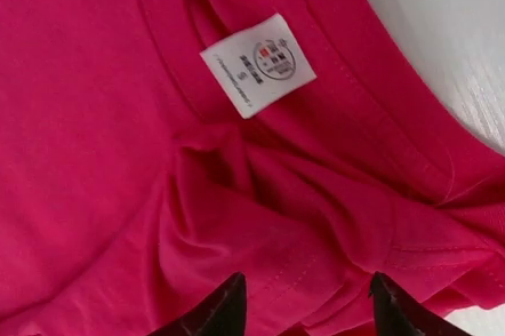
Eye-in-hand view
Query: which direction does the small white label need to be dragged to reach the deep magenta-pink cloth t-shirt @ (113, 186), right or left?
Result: left
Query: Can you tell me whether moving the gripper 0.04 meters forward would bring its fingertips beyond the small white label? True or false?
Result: false
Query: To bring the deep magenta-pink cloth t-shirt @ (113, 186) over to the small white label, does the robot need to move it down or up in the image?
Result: up
